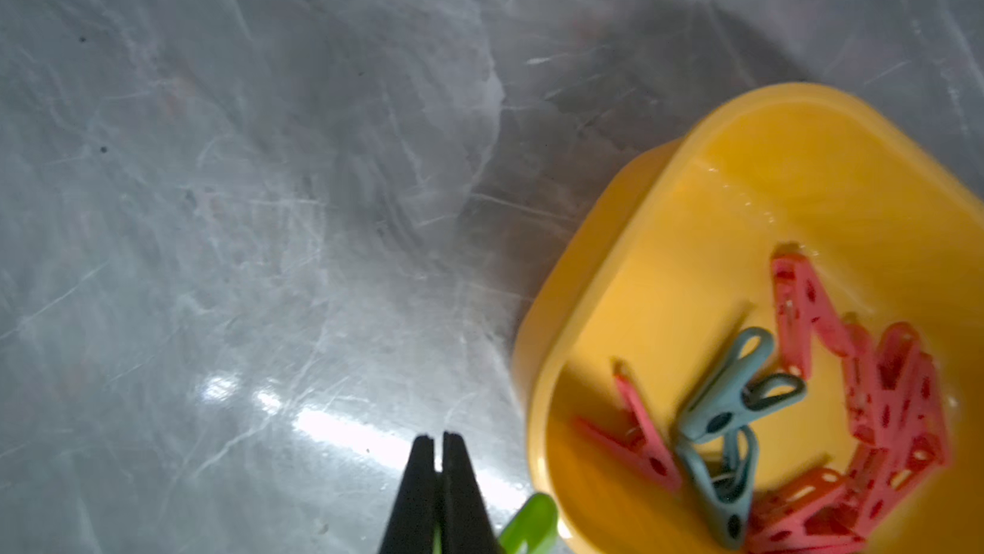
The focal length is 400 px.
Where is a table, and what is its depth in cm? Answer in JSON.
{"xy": [200, 177], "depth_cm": 17.5}
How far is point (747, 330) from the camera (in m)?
0.194
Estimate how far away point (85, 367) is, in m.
0.174
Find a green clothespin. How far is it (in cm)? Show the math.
Pixel: (527, 535)
Edges: (509, 521), (548, 553)
Apparent span = √((548 - 509)² + (553 - 521)²) = 50 px
Actual span ≈ 1.1 cm
Distance from the camera = focal length · actual span / apparent span = 400 · 1.1 / 50 = 8.8 cm
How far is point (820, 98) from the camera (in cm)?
12.6
